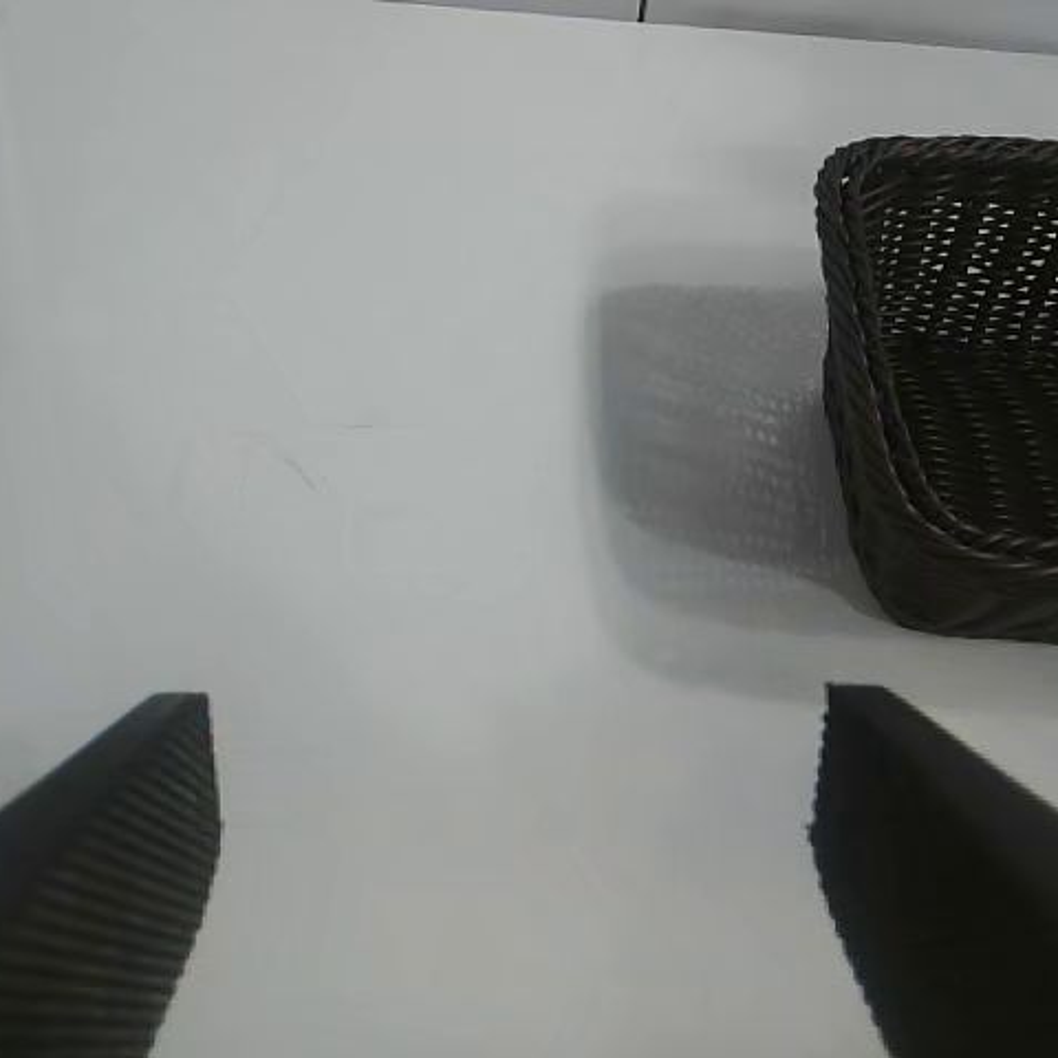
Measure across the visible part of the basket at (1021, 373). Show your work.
Actual size: about 18.8 cm
Edge pixels: (1017, 139), (1017, 638)
Size in pixels = 638 - 139 = 499 px
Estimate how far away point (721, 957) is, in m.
0.340
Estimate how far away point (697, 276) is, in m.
0.534
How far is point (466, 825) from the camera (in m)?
0.359
